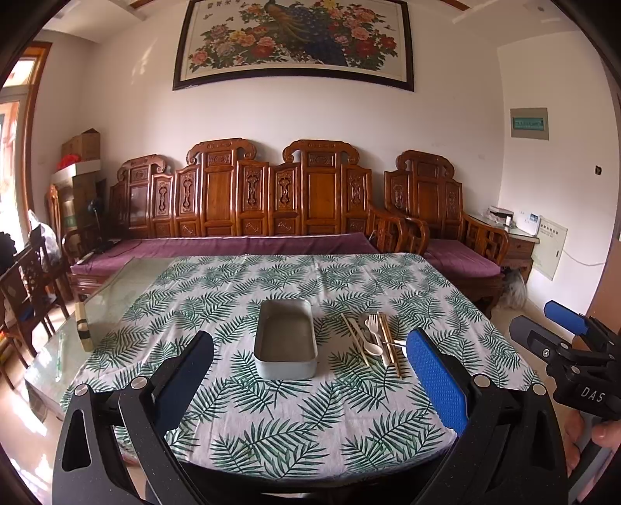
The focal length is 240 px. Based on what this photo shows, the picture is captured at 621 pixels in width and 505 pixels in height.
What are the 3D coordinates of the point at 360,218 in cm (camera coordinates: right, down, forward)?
(34.5, -31.5, 159.1)

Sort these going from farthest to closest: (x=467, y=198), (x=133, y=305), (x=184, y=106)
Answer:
1. (x=467, y=198)
2. (x=184, y=106)
3. (x=133, y=305)

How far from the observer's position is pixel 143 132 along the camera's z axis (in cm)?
131.6

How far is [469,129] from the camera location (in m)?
1.44

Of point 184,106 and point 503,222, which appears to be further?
point 503,222

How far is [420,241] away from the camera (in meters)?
1.18

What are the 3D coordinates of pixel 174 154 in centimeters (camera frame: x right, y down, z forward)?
(-100.7, -81.6, 142.6)

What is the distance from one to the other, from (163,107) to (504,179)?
9.740 feet

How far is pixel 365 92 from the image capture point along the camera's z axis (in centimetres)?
134.2

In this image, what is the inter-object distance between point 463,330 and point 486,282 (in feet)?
2.92

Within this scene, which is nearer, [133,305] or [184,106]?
[133,305]

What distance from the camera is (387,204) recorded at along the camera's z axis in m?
1.57

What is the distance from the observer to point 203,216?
1520 mm

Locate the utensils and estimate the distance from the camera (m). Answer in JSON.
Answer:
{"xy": [376, 342], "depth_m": 0.520}

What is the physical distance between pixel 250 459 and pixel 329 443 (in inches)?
4.97

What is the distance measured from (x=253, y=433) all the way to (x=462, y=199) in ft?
6.54

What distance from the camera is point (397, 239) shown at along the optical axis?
3.788 feet

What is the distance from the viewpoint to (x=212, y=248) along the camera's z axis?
1.33 m

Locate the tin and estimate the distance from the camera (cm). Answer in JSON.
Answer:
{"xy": [285, 337], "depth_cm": 53.0}
